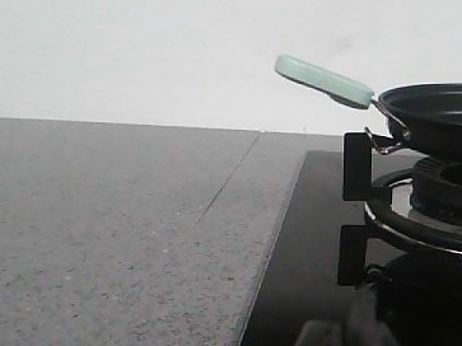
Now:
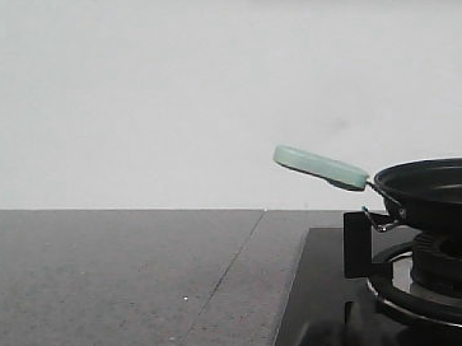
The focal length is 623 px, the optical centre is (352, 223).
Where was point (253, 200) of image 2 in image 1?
[250, 120]
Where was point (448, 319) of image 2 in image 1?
[447, 246]
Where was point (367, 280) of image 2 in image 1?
[365, 204]
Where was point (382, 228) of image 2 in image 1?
[384, 150]
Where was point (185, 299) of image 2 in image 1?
[178, 214]
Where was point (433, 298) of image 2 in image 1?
[432, 224]
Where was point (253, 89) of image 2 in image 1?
[254, 1]
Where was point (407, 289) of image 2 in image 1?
[406, 214]
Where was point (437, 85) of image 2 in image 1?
[447, 7]
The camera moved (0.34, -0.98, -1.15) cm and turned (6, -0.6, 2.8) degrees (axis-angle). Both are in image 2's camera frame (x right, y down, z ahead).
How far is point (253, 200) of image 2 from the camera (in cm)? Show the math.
Match in image 1: (250, 120)
Lens distortion: small
Corrected for the turn = (250, 120) rotated by (-6, 0.6, -2.8) degrees = (255, 191)
Shift in y = 191 - 200 = -9 px, too small to triangulate
Depth by eye ~ 74.4 cm
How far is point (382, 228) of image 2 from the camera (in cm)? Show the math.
Match in image 1: (384, 150)
Lens distortion: small
Corrected for the turn = (384, 150) rotated by (-6, 0.6, -2.8) degrees = (388, 214)
Shift in y = 214 - 228 = -14 px
Pixels from centre = 214 - 223 = -9 px
Depth = (focal length * move down - pixels from centre * move ahead) / shift = (623 * (-0.98) - (-9) * (-1.15)) / (-14) = (-610.54 - 10.35) / (-14) = -620.89 / (-14) = 44.3 cm
